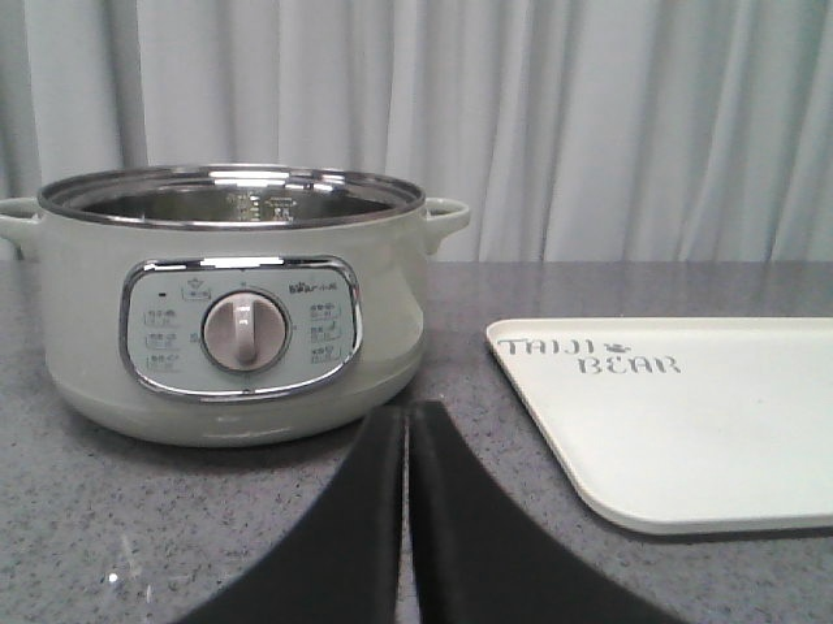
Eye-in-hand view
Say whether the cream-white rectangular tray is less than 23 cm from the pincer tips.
No.
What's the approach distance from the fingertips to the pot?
18.7 cm.
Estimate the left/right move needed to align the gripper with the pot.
Left 8.0 cm.
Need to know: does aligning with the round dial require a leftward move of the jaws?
Yes.
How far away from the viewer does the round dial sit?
31.0 cm.
